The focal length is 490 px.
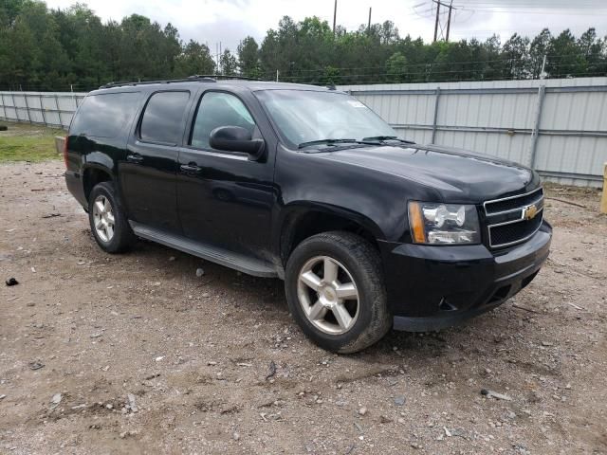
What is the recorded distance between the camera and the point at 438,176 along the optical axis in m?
3.01

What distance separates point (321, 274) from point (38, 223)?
5363 mm

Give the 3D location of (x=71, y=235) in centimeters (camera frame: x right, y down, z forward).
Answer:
(-304, 11, 636)

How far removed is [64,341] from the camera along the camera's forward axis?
11.6 ft

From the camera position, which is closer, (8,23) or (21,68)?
(21,68)

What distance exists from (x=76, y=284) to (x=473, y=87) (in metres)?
11.3

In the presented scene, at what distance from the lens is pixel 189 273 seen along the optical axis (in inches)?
195

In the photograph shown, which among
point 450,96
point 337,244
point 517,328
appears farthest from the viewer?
point 450,96

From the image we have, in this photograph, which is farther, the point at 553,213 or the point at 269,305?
the point at 553,213

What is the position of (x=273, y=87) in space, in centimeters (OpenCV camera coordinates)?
(-25, -119, 412)

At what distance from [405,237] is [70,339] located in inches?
100

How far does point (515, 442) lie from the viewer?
2.51m

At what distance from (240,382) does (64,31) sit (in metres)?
73.4

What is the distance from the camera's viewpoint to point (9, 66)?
1919 inches

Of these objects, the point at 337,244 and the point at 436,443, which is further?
the point at 337,244

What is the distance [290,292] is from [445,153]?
158 centimetres

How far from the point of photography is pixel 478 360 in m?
3.31

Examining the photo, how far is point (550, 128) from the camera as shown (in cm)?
1148

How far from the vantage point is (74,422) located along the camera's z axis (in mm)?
2645

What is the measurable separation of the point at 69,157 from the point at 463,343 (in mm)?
4870

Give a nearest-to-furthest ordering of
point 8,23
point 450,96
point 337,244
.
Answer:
point 337,244, point 450,96, point 8,23

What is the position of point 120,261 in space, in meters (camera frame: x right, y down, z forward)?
(-2.01, 0.37, 5.34)

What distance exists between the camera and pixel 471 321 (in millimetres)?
3873
